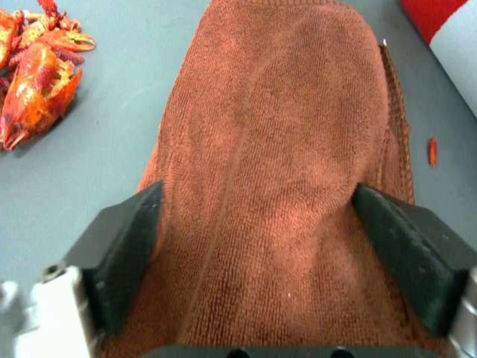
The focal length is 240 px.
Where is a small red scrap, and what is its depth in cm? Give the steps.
Pixel: (432, 151)
Edges: (433, 136), (433, 167)
Size in the image = 167 - 136 = 31 px
Physical size ≈ 1.6 cm
Distance = focal length · physical size / size in the image = 240 · 1.6 / 31 = 12.4 cm
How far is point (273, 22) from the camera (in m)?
0.163
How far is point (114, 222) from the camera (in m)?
0.090
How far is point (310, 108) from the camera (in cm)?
13.3
